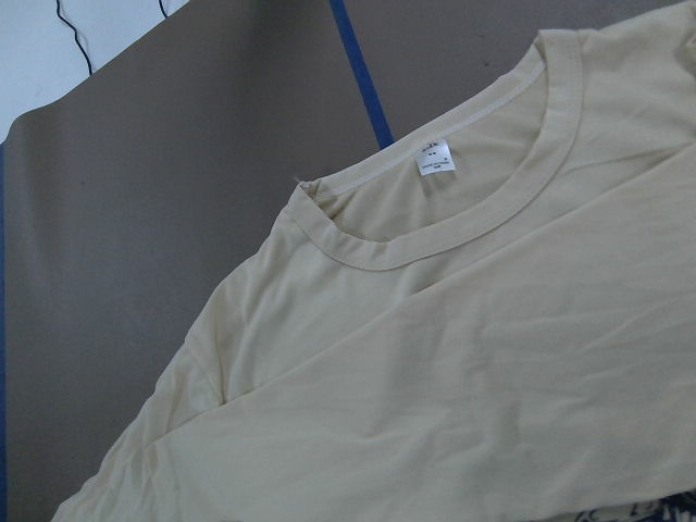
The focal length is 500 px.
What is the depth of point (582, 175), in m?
0.265
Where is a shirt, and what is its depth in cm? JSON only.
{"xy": [446, 345], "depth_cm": 27.3}
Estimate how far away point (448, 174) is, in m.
0.300
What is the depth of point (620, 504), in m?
0.217
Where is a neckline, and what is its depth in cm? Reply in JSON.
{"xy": [551, 53], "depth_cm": 28.4}
